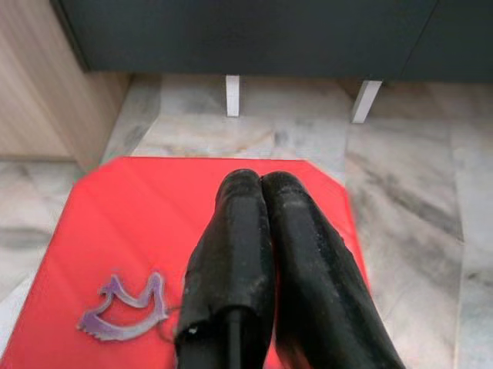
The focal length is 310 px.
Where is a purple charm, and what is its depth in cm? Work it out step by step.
Location: (105, 330)
Edges: (90, 309), (164, 304)
Size in the image = √((164 − 90)² + (309 − 304)²) = 74 px
Actual size ≈ 5.0 cm
Depth = focal length × actual size ÷ size in the image = 310 × 5.0 ÷ 74 = 20.9 cm
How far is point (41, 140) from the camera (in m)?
0.696
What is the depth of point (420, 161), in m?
0.875
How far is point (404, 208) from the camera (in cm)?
78.9
